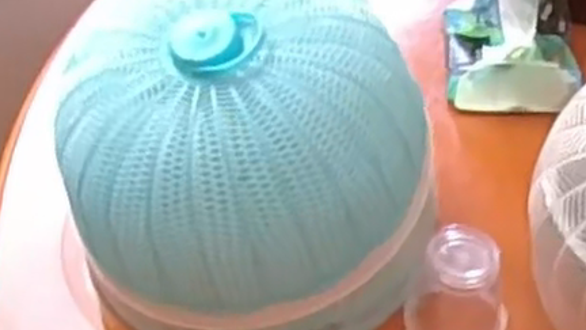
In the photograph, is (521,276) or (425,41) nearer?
(521,276)

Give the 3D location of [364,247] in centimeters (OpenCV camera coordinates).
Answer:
(4.2, 4.9, 59.3)

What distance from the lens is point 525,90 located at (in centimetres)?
79.0

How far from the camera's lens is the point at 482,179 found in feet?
2.411

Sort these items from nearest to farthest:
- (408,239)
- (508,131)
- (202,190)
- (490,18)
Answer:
(202,190)
(408,239)
(508,131)
(490,18)

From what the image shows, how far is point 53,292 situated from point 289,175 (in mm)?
231

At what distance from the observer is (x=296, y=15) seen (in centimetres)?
58.3

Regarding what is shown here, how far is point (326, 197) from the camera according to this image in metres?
0.557

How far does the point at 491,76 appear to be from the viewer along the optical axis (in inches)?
31.27

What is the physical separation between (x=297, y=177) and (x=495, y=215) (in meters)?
0.208

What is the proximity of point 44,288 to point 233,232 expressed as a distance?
0.200 metres

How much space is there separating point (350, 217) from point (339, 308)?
0.080 metres

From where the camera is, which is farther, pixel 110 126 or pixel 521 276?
pixel 521 276

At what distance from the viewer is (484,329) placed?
634mm

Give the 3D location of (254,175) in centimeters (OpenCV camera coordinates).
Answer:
(-2.1, 0.6, 55.0)

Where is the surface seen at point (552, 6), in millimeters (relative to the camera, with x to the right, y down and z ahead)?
(219, -134, 833)

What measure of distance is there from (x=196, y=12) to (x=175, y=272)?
0.512ft

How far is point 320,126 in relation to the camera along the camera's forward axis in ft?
1.836

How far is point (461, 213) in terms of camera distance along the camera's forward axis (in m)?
0.712

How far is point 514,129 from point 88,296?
13.70 inches

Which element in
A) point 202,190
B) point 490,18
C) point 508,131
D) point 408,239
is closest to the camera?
point 202,190

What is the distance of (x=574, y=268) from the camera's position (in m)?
0.561

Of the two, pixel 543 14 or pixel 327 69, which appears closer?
pixel 327 69
